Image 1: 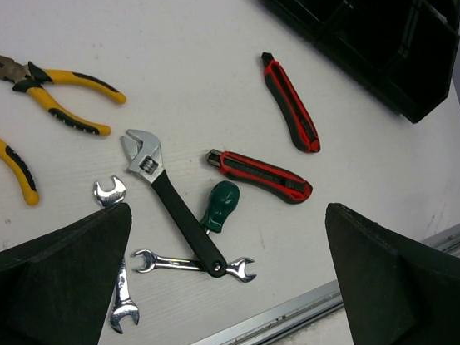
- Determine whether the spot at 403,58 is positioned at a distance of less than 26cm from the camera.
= No
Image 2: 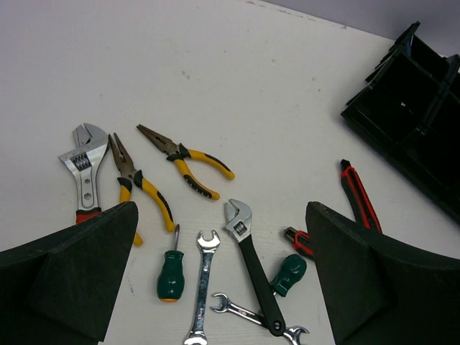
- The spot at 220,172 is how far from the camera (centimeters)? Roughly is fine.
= 43
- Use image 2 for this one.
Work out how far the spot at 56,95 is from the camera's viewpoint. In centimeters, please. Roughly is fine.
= 40
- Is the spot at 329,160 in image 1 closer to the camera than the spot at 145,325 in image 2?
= No
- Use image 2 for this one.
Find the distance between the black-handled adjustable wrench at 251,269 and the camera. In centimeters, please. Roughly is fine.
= 38
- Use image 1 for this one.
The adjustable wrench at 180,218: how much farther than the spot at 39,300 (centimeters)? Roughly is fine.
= 27
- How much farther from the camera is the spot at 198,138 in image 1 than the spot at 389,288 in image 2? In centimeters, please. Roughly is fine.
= 33
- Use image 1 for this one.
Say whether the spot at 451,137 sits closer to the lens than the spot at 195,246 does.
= No
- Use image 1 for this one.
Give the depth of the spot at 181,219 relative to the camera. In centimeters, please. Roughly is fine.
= 36
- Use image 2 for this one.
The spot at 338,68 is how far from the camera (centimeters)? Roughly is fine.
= 59
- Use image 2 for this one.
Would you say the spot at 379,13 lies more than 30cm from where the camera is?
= Yes
